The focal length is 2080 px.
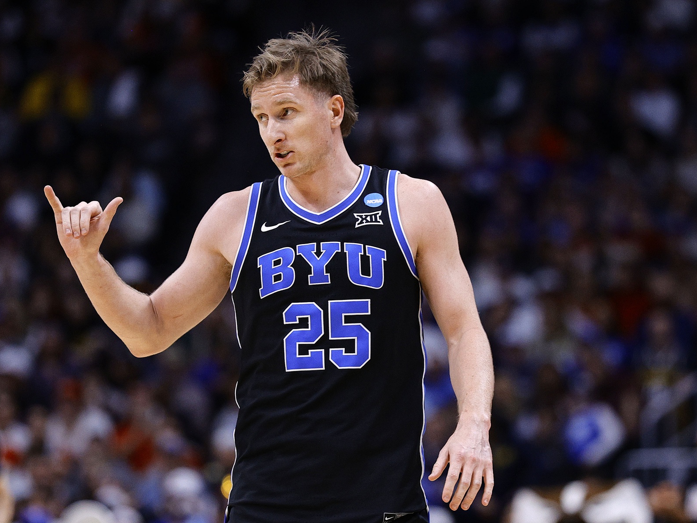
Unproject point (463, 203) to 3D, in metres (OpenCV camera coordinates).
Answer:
(1.54, -0.78, 27.95)

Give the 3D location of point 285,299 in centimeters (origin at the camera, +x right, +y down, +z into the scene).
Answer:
(-24, 14, 782)

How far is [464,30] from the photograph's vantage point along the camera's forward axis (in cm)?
3280

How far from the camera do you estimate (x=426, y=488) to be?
21.2 meters

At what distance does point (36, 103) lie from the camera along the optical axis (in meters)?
32.1

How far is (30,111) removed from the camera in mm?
31978

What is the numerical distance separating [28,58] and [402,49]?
6.02 m

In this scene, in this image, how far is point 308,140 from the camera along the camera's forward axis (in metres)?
8.09

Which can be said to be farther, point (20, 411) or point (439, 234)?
point (20, 411)

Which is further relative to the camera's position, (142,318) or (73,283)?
(73,283)

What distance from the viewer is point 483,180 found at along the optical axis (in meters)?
29.0

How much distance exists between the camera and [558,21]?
32.1 metres

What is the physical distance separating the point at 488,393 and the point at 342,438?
552 mm

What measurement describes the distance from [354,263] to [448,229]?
47 centimetres

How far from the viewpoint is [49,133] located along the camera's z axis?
100 feet

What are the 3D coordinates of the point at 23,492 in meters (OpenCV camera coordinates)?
(-3.34, 2.37, 21.44)

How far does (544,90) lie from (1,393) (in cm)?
1025

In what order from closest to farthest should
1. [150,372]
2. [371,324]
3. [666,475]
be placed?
[371,324] < [666,475] < [150,372]

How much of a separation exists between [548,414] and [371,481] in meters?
14.9

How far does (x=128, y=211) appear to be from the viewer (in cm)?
2991

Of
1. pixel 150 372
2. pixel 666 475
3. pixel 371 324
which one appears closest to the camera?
pixel 371 324

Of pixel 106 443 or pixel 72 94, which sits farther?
pixel 72 94

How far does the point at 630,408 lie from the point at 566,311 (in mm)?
2409
